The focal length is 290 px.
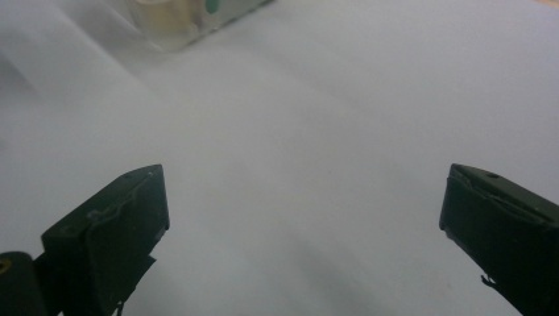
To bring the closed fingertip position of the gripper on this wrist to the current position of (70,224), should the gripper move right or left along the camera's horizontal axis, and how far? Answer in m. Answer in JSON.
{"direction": "left", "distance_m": 0.053}

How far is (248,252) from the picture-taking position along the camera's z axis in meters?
0.163

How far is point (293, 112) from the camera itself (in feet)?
0.721

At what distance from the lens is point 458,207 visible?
81mm

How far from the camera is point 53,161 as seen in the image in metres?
0.198

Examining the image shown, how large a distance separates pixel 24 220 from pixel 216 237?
0.396ft

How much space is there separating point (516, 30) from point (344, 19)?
0.540 feet

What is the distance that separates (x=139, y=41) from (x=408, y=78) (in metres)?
0.246

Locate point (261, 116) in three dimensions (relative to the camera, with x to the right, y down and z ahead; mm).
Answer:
(-13, -31, 218)

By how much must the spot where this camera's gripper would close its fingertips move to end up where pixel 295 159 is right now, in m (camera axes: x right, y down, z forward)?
(0.003, -0.005, 0.084)

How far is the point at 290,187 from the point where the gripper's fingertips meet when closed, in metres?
0.074

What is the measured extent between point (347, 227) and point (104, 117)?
0.195 meters

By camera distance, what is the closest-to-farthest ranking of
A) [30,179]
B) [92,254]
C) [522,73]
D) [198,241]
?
[92,254] < [198,241] < [30,179] < [522,73]

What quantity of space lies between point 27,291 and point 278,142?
165 millimetres

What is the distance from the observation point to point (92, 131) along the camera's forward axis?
212 millimetres

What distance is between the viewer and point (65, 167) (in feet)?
0.640

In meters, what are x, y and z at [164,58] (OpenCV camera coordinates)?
(-0.103, -0.089, 0.256)

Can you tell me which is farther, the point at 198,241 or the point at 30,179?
the point at 30,179

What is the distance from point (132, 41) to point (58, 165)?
0.137 meters

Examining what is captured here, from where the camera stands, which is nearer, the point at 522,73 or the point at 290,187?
the point at 290,187

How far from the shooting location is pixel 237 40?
26.9 centimetres

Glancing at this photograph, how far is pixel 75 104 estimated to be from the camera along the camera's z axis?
22.6 cm

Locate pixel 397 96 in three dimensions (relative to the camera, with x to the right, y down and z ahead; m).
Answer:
(0.094, -0.048, 0.227)

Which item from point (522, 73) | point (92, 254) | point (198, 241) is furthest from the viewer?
point (522, 73)

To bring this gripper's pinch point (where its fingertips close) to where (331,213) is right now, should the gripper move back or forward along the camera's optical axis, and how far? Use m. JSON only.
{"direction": "forward", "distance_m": 0.062}

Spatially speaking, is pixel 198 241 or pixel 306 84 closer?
pixel 198 241

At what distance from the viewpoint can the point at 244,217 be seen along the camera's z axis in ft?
0.572
